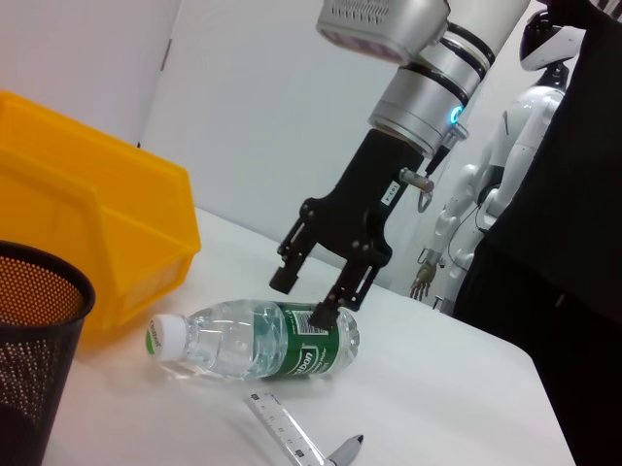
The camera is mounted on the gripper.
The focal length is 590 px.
Which one is closer to the lens, the surface at (232, 248) or the surface at (21, 429), in this image?
=> The surface at (21, 429).
How far from the camera would you say the surface at (540, 35) is in inches? Roughly is fine.
=> 73 inches.
Where along the depth axis is the surface at (432, 350), counting from the camera in inches? Roughly is fine.
=> 26 inches.
What is the depth value of the surface at (177, 194) in inches? Roughly is fine.
=> 20 inches.
